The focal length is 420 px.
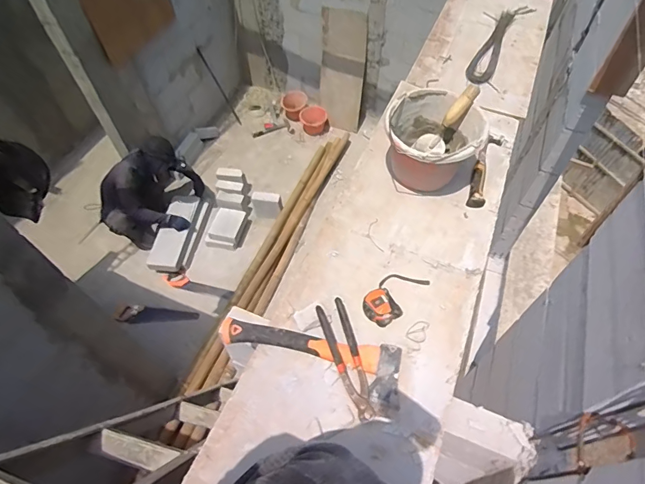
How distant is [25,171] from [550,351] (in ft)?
5.159

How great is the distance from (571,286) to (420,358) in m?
0.391

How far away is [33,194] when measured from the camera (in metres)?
1.442

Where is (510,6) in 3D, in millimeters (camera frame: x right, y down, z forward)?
(736, -920, 1590)

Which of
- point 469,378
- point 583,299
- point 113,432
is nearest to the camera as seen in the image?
point 583,299

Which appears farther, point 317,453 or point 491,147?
point 491,147

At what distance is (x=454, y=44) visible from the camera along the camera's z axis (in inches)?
56.74

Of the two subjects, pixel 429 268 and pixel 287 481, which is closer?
pixel 287 481

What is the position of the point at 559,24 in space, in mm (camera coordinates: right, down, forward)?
(1357, -1239, 2312)

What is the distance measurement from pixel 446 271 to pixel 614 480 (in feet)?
1.570

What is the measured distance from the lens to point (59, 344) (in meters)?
1.642

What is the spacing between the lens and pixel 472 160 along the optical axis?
108.7cm

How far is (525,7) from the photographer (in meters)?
1.570

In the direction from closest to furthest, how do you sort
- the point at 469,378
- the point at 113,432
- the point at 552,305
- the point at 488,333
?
the point at 552,305 → the point at 113,432 → the point at 469,378 → the point at 488,333

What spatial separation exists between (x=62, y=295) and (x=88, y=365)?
352 mm

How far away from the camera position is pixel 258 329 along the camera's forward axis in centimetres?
81.5

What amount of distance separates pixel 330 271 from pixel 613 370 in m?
0.538

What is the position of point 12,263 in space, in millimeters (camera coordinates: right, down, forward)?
(-945, 68, 1342)

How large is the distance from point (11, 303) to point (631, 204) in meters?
1.711

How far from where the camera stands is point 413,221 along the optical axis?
39.17 inches

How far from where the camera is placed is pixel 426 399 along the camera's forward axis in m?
0.761

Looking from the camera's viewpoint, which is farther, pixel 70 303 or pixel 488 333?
pixel 488 333

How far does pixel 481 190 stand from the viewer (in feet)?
3.400
